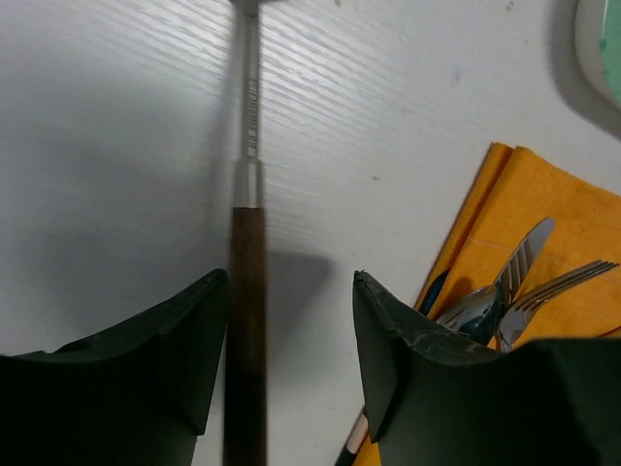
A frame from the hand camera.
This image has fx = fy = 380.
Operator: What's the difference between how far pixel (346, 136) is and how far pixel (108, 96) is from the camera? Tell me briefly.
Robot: Estimated 3.0cm.
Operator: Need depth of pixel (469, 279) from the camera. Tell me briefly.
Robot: Roughly 18.5cm from the viewpoint.
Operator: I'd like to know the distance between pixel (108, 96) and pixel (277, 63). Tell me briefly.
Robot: That's roughly 5.6cm.
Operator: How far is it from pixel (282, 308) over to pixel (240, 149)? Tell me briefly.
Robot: I'd say 7.0cm.
